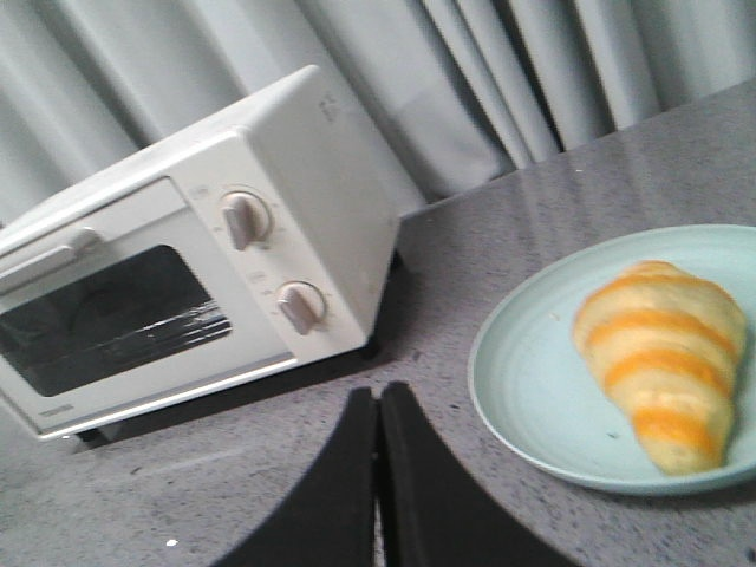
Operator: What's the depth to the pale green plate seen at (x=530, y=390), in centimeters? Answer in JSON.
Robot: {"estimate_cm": 34.6}
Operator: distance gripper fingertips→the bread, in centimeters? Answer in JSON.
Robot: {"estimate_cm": 20.4}
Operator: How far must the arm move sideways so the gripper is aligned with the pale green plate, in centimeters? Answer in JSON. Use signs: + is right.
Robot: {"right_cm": 9.1}
